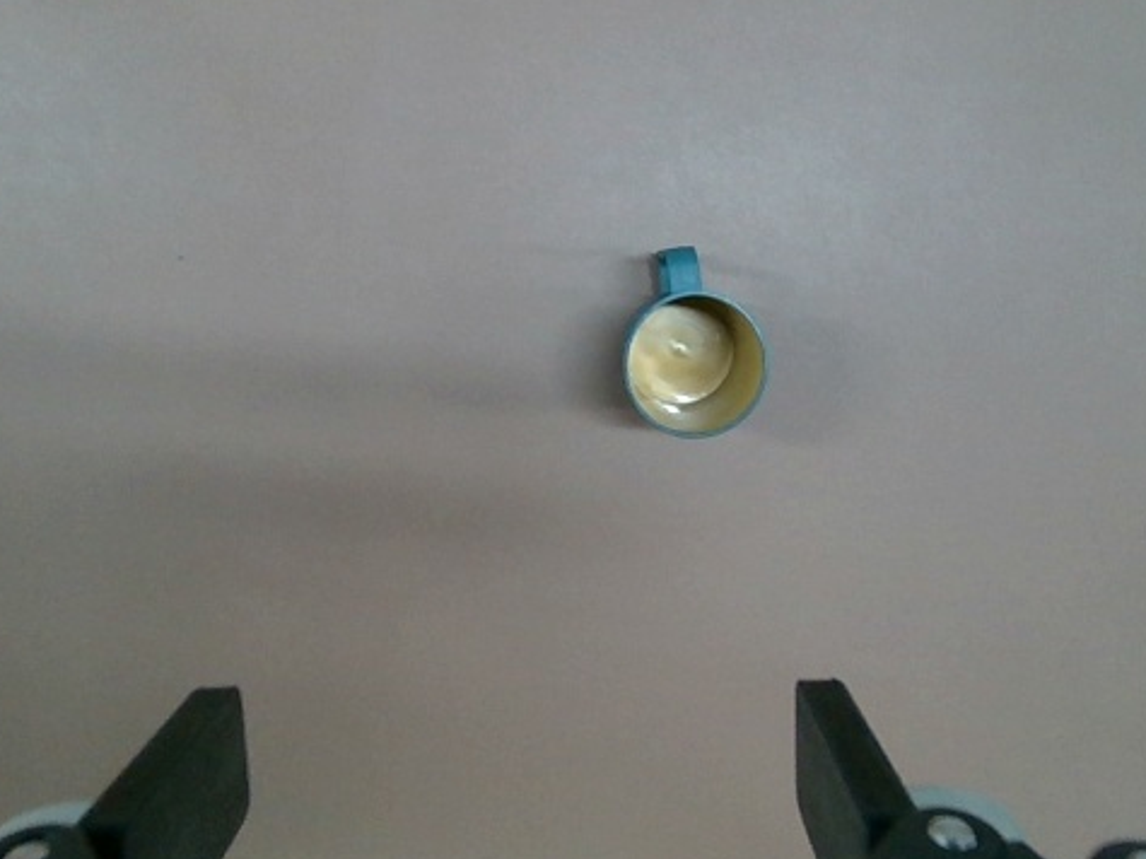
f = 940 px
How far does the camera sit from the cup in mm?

611mm

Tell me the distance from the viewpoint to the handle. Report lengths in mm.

580mm

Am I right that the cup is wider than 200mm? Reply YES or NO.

NO

